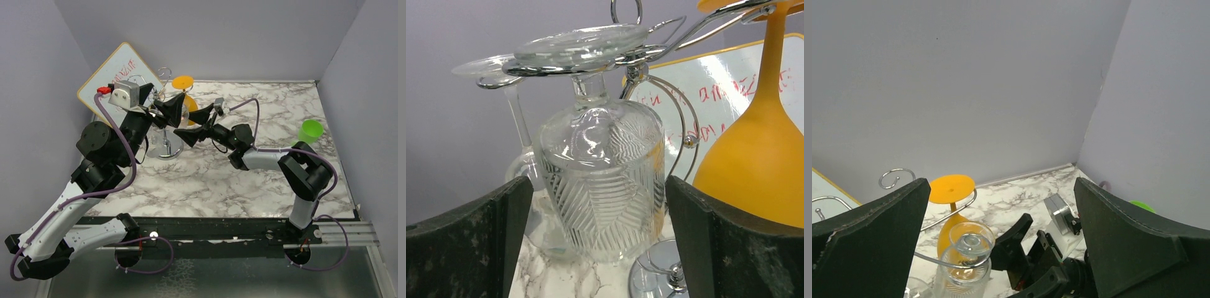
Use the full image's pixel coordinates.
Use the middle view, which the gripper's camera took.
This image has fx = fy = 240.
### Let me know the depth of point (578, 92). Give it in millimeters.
110 millimeters

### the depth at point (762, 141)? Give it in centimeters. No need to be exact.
14 centimeters

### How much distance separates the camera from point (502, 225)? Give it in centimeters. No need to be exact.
11 centimeters

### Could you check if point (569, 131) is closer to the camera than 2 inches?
no

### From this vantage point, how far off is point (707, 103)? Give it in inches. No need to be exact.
19 inches

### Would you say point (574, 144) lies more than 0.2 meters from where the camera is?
no

